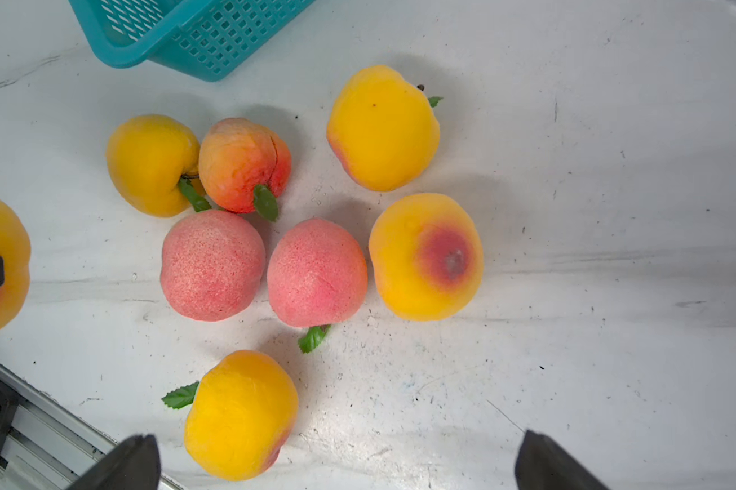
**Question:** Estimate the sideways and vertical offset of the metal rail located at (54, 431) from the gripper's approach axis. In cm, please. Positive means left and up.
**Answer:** +27.5, -22.9

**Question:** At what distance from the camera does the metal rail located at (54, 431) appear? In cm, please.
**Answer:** 36.7

